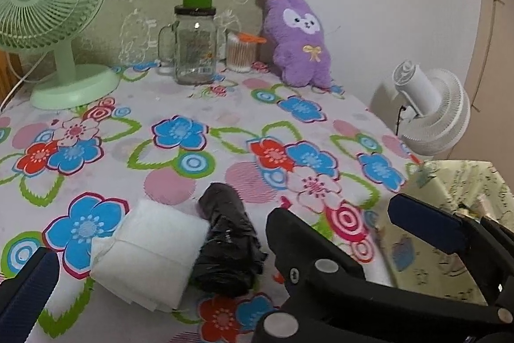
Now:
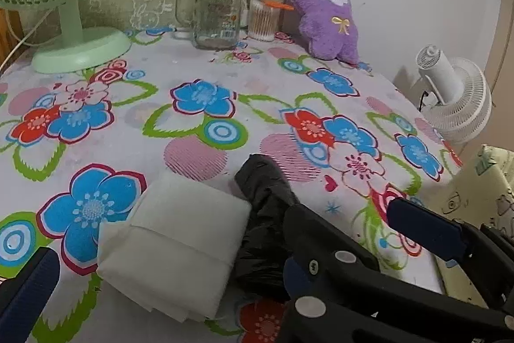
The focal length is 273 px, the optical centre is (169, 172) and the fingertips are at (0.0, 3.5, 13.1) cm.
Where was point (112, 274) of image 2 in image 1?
[101, 276]
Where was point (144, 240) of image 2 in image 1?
[125, 251]
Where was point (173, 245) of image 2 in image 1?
[147, 254]
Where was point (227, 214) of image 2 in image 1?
[191, 231]
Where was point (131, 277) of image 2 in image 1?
[115, 278]
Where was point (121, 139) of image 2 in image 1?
[109, 171]
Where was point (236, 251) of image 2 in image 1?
[196, 258]
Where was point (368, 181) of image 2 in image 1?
[322, 199]
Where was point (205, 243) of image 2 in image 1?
[171, 253]
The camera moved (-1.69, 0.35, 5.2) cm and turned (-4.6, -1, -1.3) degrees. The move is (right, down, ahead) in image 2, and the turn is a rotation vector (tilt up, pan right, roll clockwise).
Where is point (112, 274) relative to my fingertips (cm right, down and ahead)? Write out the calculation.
In image 1: (101, 276)
Lens distortion: too large to triangulate
Estimated depth ~ 13.5 cm
Right of the camera ~ -3.0 cm
Down from the camera ~ 5.4 cm
From the fingertips = (right, down, depth) - fingertips = (-3.0, 5.4, 13.5) - (0.0, 3.5, 13.1) = (-3.0, 1.9, 0.4) cm
Is that point where the fingertips would close? no
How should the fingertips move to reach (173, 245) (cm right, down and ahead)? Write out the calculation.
In image 1: (147, 254)
Lens distortion: too large to triangulate
Estimated depth ~ 14.4 cm
Right of the camera = (x - centre x) * depth / focal length = (173 - 169) * 14.4 / 273 = 0.2 cm
Down from the camera = (y - centre y) * depth / focal length = (245 - 172) * 14.4 / 273 = 3.9 cm
From the fingertips = (right, down, depth) - fingertips = (0.2, 3.9, 14.4) - (0.0, 3.5, 13.1) = (0.2, 0.4, 1.3) cm
Is that point where the fingertips would close? maybe
